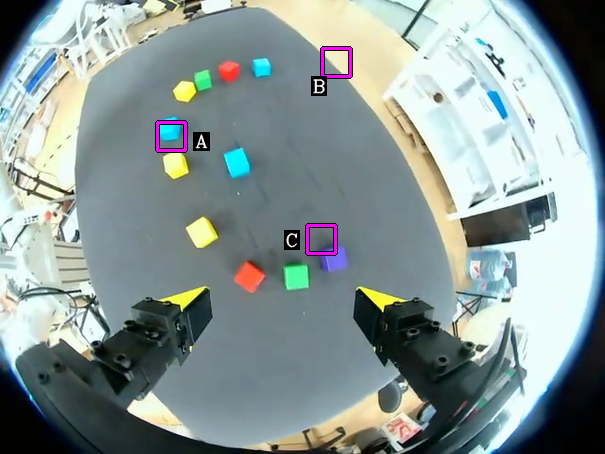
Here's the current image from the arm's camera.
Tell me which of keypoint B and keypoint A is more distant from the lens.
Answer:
Keypoint B.
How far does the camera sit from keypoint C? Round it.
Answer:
12 inches.
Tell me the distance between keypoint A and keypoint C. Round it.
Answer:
12 inches.
